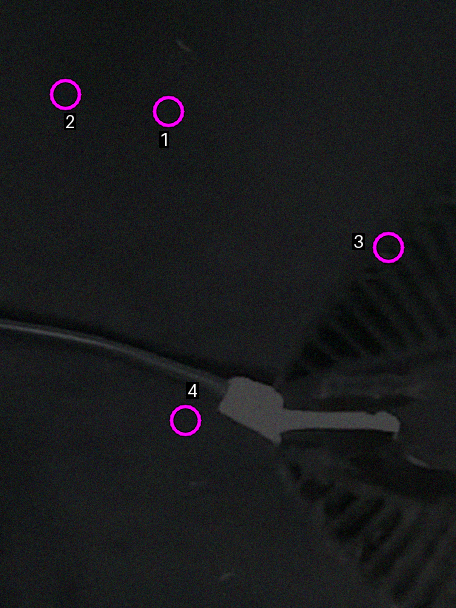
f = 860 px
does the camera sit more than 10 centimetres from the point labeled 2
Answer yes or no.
yes
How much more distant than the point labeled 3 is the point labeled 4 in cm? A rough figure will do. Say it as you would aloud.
ten centimetres
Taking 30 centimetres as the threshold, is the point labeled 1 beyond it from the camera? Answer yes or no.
no
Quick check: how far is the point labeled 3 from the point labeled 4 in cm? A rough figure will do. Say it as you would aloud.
eleven centimetres
